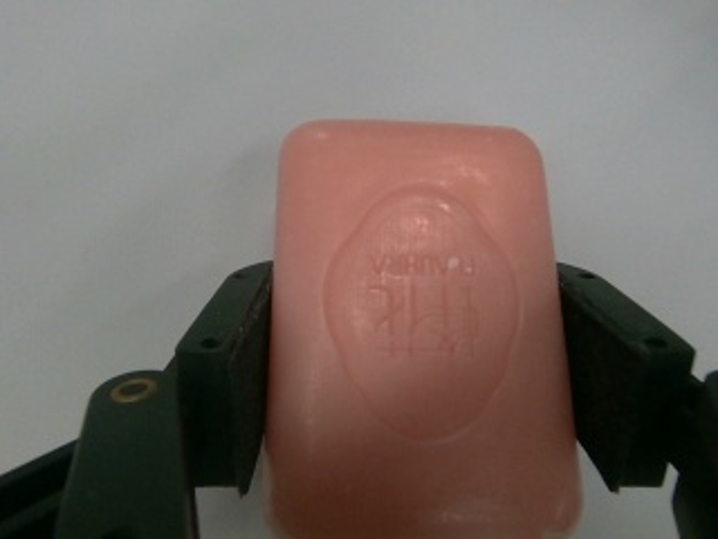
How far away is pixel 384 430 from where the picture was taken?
0.224 ft

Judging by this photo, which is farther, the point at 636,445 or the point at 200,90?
the point at 200,90

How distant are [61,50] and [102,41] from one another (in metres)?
0.011

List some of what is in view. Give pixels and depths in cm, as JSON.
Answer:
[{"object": "embossed oval stamp", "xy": [418, 337], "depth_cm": 7.1}]

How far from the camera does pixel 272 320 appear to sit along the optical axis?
77 mm

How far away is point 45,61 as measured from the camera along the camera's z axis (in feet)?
0.412

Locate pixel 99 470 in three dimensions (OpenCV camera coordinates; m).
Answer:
(-0.028, 0.021, 0.051)

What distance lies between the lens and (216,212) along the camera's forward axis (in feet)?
0.379

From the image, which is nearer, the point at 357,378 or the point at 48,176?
the point at 357,378

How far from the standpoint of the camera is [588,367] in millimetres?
75

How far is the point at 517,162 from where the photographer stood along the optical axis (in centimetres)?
8.0

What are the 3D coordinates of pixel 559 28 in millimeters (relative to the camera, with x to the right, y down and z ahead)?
(56, -67, 135)

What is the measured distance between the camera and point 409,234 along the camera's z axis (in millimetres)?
74

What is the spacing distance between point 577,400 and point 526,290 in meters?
0.020

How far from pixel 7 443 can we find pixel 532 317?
0.107 meters

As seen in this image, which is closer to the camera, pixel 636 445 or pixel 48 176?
pixel 636 445

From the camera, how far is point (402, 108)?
0.412ft

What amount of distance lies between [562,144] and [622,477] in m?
0.084
